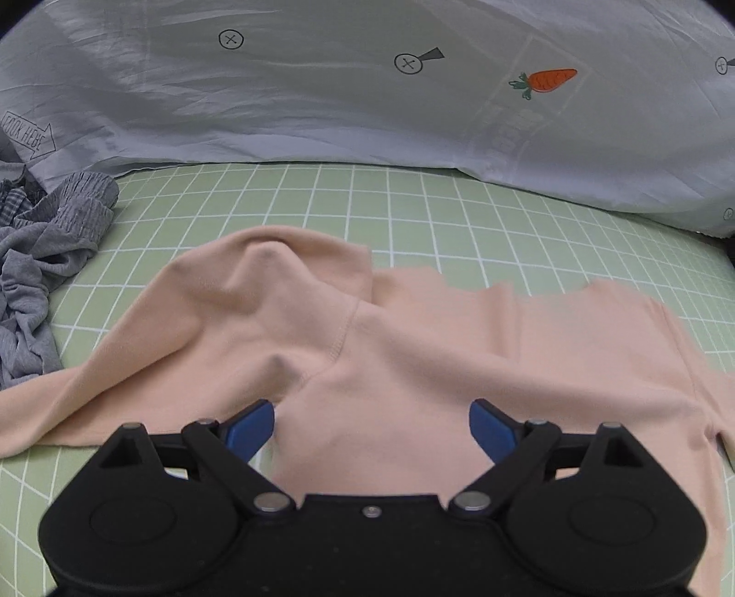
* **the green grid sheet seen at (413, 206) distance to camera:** 0.323 metres
